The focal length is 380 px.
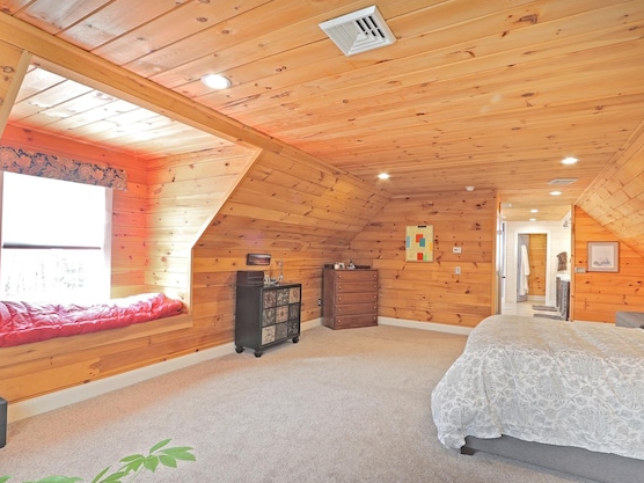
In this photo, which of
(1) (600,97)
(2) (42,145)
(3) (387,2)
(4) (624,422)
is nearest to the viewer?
(3) (387,2)

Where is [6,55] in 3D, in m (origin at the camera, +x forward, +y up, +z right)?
(1.87, 0.90, -1.53)

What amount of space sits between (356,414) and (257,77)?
250 cm

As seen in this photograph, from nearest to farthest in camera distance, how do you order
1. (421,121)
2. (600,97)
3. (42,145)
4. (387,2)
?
(387,2), (600,97), (421,121), (42,145)

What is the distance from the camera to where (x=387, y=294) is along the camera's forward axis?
21.2 ft

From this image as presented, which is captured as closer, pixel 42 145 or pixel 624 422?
pixel 624 422

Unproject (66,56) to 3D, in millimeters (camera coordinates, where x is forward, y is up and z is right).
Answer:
(2052, 988, -1360)

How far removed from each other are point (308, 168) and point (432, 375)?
8.33 feet

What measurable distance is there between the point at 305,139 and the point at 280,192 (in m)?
0.89

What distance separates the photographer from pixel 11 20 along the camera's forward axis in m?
1.81

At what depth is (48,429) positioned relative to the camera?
2.62 meters

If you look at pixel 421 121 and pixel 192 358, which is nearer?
pixel 421 121

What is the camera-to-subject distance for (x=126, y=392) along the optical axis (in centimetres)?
329

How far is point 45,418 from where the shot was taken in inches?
109

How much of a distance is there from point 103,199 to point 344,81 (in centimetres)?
307

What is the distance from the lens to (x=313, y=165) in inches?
166

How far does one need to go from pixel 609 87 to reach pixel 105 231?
4540 mm

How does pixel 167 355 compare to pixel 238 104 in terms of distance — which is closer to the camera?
pixel 238 104

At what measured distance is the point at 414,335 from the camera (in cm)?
561

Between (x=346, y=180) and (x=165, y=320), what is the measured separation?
2.72 meters

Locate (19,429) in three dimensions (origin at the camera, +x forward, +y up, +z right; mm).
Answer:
(2608, -1275, -2055)

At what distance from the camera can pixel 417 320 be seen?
6.16 metres

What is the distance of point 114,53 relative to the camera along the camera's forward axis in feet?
6.98
